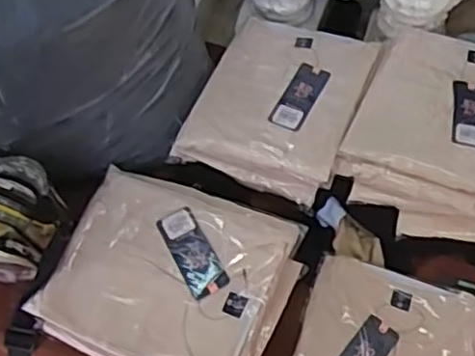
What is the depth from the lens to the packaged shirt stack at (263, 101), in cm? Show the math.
Edge pixels: (312, 30), (251, 188)
Real span parallel to the image plane: about 23.5 cm
Apparent span = sqrt((312 - 251)^2 + (188 - 30)^2) = 169 px
Focal length: about 660 px
Distance from the camera = focal length * real span / apparent span = 660 * 23.5 / 169 = 91.8 cm
